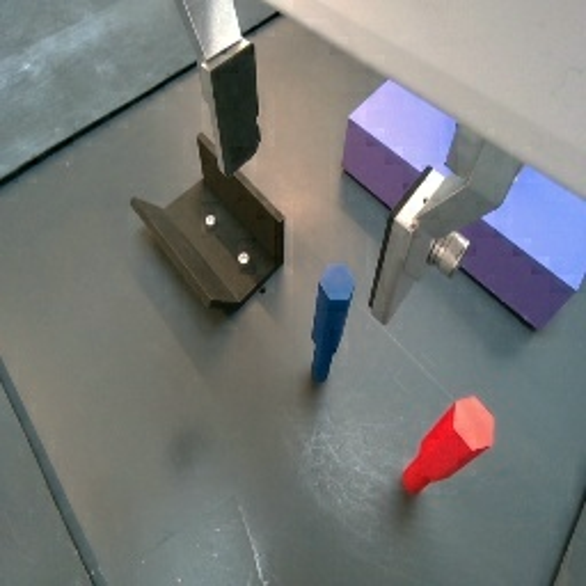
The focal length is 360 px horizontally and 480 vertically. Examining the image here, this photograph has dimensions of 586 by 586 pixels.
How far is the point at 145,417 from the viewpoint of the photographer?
285 mm

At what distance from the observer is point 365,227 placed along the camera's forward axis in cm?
37.4

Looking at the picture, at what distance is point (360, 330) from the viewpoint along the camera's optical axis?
1.057 feet

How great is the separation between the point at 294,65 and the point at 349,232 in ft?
0.774

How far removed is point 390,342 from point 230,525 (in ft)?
0.570

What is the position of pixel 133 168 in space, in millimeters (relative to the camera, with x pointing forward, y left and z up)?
(405, 174, 106)

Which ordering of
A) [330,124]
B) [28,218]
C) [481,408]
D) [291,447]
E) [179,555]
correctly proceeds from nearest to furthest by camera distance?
[481,408]
[179,555]
[291,447]
[28,218]
[330,124]

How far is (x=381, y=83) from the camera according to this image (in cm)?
48.3

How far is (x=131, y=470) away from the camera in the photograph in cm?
26.8

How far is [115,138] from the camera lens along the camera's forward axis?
42.6cm

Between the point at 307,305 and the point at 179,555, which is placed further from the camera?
the point at 307,305

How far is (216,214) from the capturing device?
369mm

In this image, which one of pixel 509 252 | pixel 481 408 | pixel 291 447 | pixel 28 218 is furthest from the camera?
pixel 28 218

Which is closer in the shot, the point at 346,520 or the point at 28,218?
the point at 346,520

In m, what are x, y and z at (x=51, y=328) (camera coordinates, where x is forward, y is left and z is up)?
(0.316, 0.210, -0.024)

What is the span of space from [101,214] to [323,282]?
0.896 feet

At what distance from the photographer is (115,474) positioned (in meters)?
0.266

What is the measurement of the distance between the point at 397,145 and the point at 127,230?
279 millimetres

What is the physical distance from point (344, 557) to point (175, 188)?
1.026ft

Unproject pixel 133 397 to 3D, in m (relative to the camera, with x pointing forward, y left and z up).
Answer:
(0.291, 0.125, -0.064)

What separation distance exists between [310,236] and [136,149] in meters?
0.224

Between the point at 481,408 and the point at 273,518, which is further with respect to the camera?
the point at 273,518

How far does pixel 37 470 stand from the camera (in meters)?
0.256
